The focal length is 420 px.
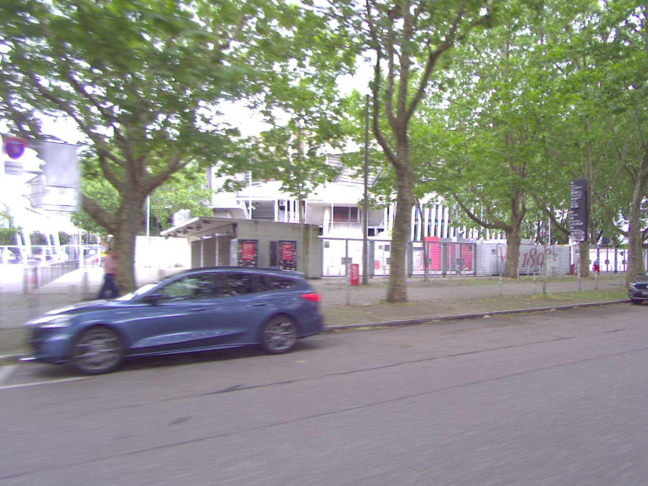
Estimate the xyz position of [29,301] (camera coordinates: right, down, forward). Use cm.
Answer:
(-902, 173, 1330)

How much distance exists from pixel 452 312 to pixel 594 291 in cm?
950

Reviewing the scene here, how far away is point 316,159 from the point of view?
23124 millimetres

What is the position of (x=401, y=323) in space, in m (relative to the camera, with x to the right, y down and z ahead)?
(1.94, 1.93, 10.34)

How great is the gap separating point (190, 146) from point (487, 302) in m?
10.1

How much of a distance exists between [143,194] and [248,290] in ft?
35.4

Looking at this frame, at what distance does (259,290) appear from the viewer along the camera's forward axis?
7218 mm

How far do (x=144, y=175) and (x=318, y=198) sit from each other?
179 ft

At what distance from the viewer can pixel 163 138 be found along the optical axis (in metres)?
11.8

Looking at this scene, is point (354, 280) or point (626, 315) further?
point (354, 280)

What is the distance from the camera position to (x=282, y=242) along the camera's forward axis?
23.7 metres

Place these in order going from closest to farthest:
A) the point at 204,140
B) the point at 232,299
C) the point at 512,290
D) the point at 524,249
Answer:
1. the point at 232,299
2. the point at 204,140
3. the point at 512,290
4. the point at 524,249

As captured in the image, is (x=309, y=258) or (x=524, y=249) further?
(x=524, y=249)

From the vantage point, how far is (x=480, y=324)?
9704mm

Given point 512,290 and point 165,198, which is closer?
point 512,290

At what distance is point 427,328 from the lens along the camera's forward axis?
30.7ft

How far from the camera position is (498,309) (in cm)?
1252

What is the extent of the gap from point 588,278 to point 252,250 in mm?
20081

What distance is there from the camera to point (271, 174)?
62.4 feet

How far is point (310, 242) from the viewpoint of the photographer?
26.0 meters

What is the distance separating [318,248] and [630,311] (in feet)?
57.4

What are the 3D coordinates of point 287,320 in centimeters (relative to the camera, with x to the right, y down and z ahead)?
(-63, 130, 728)

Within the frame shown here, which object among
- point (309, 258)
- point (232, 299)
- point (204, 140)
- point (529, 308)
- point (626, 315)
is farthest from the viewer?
point (309, 258)
